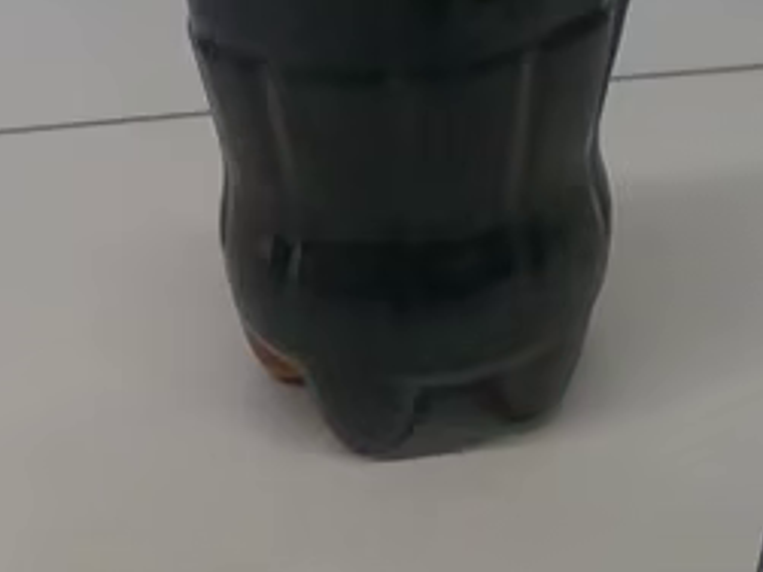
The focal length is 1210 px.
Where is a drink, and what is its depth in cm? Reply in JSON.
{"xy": [405, 4], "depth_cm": 14.8}
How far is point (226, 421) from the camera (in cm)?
21.3
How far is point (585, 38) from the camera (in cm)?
16.0
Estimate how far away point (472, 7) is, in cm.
14.9
